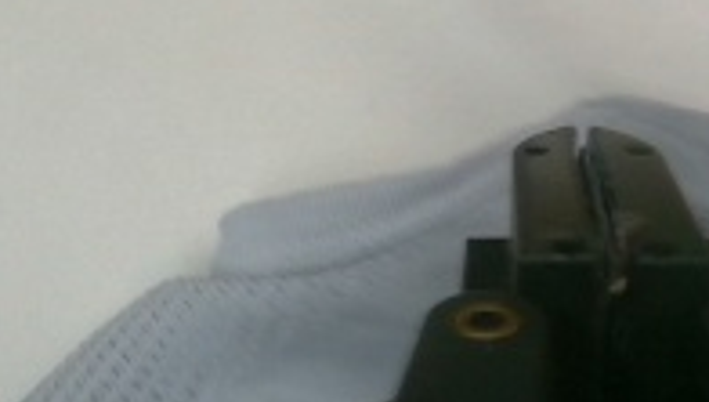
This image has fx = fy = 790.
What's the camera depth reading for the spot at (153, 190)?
about 19.4 cm
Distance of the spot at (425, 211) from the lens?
about 17.1 cm
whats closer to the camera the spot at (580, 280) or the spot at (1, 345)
the spot at (580, 280)
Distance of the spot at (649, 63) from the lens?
about 18.7 cm
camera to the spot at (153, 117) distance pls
about 20.2 cm
